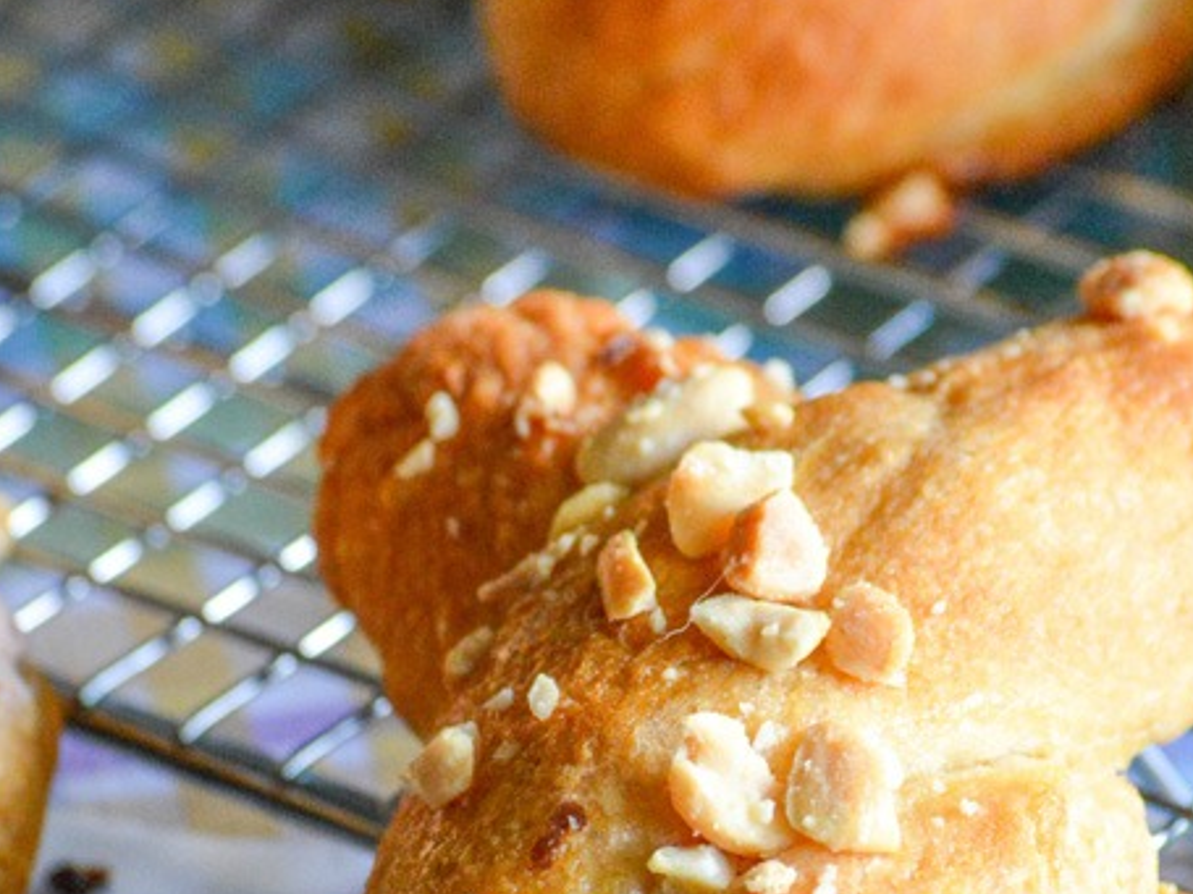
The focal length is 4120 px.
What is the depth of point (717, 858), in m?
0.29
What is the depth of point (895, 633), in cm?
30.2
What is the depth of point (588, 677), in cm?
30.5
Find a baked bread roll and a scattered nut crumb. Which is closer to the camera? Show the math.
Baked bread roll: pixel (774, 876), depth: about 29.1 cm
Scattered nut crumb: pixel (667, 426), depth: about 32.9 cm
Comparison: 29.1 < 32.9
Closer to the camera: baked bread roll
